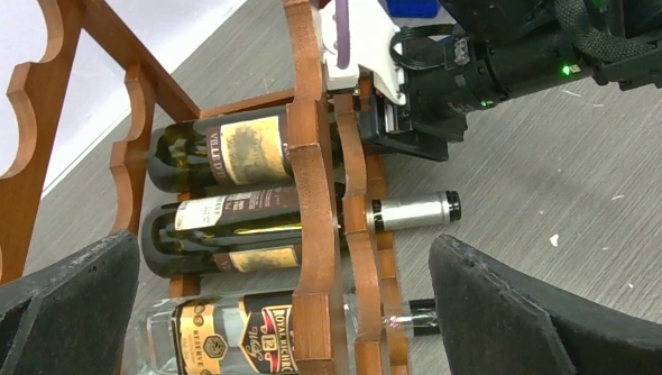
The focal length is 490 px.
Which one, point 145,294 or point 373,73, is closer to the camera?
point 373,73

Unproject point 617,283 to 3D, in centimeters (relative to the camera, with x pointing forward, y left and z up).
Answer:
(40.4, -22.7, -7.6)

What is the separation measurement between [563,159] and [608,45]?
214 mm

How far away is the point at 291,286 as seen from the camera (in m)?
0.475

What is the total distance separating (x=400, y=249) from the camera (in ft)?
1.520

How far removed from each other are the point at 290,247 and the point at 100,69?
1.295ft

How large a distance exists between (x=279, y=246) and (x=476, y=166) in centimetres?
20.6

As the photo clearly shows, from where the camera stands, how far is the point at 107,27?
417 mm

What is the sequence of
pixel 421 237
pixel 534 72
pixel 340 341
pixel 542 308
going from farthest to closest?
pixel 421 237
pixel 534 72
pixel 340 341
pixel 542 308

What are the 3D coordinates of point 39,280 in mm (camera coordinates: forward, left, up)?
(97, 61, -19)

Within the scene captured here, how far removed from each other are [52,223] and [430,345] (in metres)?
0.490

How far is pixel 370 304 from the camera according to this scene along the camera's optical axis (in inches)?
12.37

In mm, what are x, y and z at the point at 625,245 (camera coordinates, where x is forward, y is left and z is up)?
(414, -239, -47)

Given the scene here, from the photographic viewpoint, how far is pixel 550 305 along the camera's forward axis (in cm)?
9.1

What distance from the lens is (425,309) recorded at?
38.9 cm

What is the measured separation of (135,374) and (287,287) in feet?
0.541

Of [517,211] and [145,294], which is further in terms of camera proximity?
[145,294]

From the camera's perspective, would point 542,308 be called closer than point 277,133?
Yes

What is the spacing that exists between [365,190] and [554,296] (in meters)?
0.249

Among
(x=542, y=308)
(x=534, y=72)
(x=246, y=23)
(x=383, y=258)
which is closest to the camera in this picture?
(x=542, y=308)

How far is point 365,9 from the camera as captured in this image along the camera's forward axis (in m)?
0.329

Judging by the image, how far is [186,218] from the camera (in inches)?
17.00

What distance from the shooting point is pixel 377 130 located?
349 millimetres
